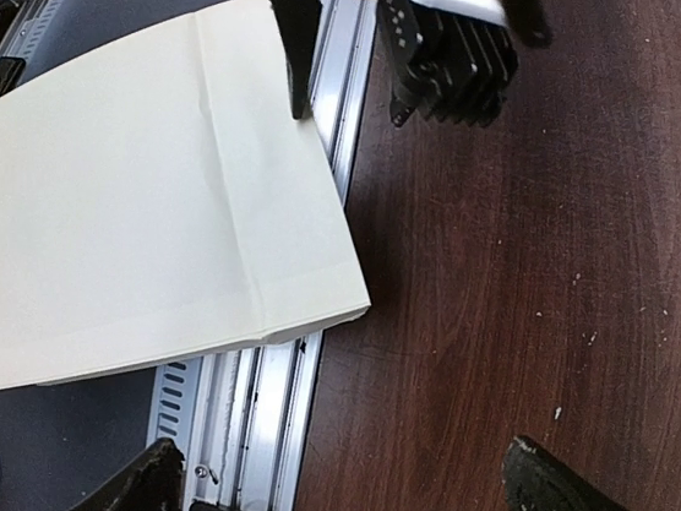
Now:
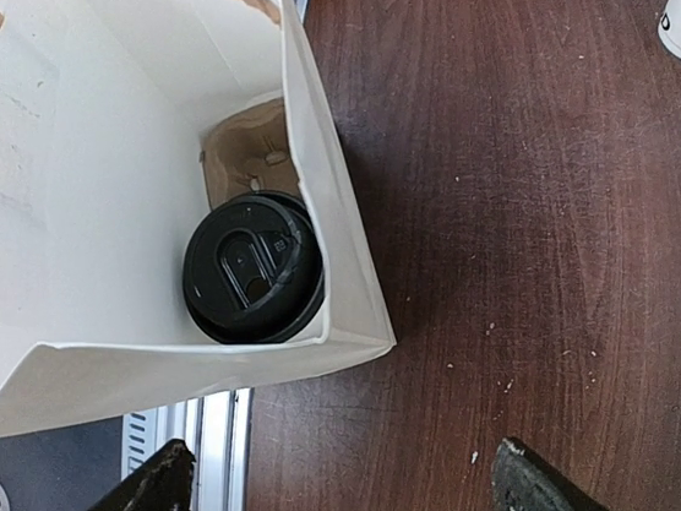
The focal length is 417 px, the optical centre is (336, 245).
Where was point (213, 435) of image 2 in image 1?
[270, 388]
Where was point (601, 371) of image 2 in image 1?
[672, 331]
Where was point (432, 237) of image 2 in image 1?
[522, 183]
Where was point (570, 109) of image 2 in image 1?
[640, 84]
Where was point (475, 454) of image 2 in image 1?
[559, 409]
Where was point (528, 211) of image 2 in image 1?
[608, 170]
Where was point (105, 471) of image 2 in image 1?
[128, 429]
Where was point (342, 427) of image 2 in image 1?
[425, 377]
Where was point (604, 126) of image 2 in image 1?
[669, 104]
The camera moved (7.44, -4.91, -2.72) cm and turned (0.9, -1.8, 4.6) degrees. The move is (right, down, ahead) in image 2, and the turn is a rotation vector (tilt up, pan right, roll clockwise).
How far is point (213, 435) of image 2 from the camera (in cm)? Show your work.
Same point in image 1: (270, 388)
Lens distortion: too large to triangulate
Depth ≈ 31.8 cm
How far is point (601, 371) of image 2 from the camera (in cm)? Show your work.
Same point in image 1: (672, 331)
Lens distortion: too large to triangulate
Depth ≈ 27.5 cm
